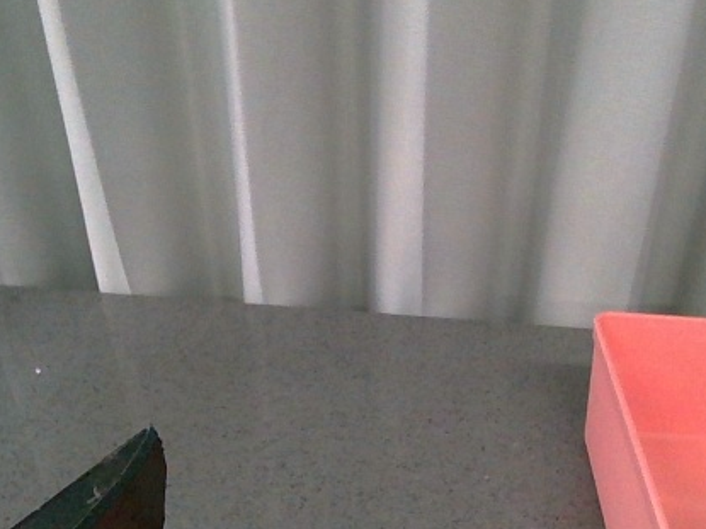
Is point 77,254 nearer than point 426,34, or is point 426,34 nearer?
point 426,34

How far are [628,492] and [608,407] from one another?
7.0cm

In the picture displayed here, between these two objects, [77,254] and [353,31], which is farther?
[77,254]

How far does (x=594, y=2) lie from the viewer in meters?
0.540

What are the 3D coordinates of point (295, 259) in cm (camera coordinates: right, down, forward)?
(-5.8, -0.5, 69.5)

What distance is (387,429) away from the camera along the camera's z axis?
1.739ft

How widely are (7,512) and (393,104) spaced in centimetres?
43.4

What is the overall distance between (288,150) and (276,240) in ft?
0.307

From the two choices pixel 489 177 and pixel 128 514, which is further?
pixel 489 177

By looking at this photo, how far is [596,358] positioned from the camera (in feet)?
1.536

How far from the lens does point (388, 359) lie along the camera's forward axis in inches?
24.31

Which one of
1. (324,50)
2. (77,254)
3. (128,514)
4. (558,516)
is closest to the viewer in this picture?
(128,514)

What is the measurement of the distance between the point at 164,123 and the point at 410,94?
0.248 metres

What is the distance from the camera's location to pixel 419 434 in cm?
52.5

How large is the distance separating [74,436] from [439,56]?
41.9 centimetres

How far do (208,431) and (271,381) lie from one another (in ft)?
0.251

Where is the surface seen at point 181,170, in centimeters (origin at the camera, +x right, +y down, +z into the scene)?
(-17.3, -9.4, 69.5)

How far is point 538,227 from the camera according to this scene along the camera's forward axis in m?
0.662

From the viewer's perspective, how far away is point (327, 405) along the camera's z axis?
1.830 feet

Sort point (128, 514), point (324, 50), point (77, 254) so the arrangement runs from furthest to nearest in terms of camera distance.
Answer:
1. point (77, 254)
2. point (324, 50)
3. point (128, 514)

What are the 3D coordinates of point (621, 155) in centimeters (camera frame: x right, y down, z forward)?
(23.1, -9.3, 57.6)

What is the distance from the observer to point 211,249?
74.0 centimetres

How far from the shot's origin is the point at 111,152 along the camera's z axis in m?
0.650
